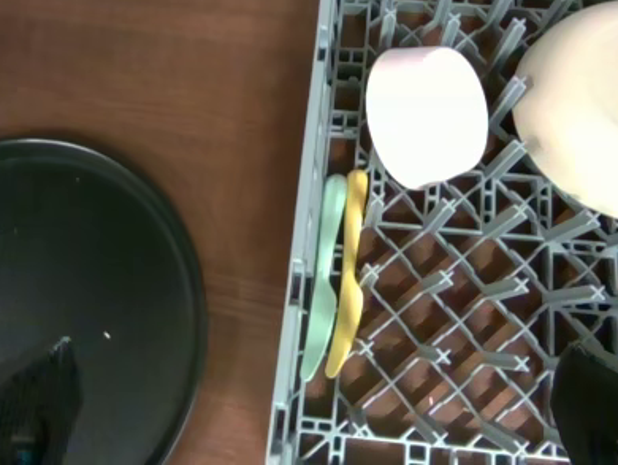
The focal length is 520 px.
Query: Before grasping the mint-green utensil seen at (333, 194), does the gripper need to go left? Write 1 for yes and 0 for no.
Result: 0
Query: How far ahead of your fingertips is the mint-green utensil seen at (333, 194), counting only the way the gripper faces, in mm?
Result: 333 millimetres along the approach axis.
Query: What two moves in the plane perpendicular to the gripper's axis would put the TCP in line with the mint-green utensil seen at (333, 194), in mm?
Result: Move 12 millimetres right and 129 millimetres down.
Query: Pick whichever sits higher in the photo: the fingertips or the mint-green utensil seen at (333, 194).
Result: The mint-green utensil seen at (333, 194) is higher in the photo.
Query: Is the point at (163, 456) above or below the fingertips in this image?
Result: The point at (163, 456) appears below the fingertips in the image.
